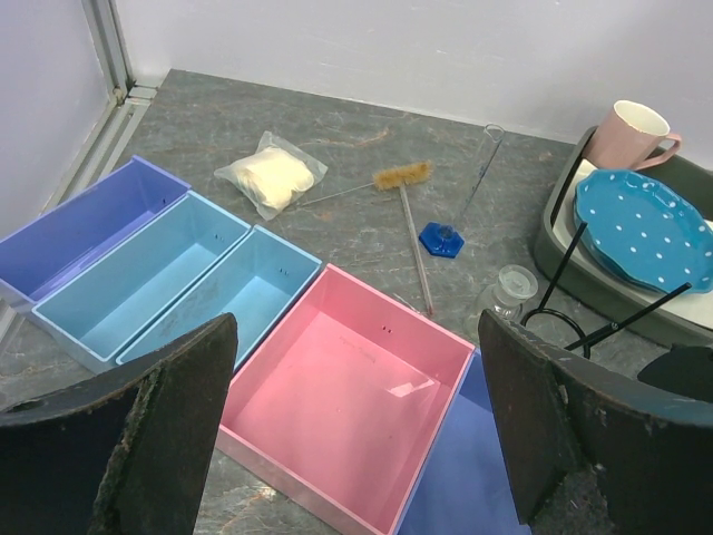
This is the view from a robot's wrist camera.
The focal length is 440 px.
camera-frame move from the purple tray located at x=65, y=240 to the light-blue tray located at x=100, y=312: 4.5 cm to the right, 6.7 cm down and 1.8 cm back
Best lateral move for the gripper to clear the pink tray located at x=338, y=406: right.
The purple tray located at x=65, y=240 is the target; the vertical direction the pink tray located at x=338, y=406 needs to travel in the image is up.
